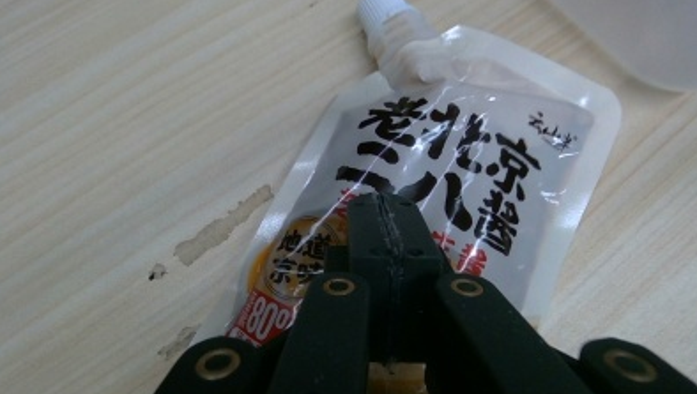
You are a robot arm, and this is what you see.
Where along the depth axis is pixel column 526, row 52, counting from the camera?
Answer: 0.134 m
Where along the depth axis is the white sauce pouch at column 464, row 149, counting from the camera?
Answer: 0.118 m
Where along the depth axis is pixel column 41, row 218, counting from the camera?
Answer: 0.137 m
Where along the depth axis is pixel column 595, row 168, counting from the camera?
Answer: 0.130 m
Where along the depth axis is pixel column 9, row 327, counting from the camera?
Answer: 0.126 m
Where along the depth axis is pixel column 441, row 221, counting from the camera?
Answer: 0.103 m
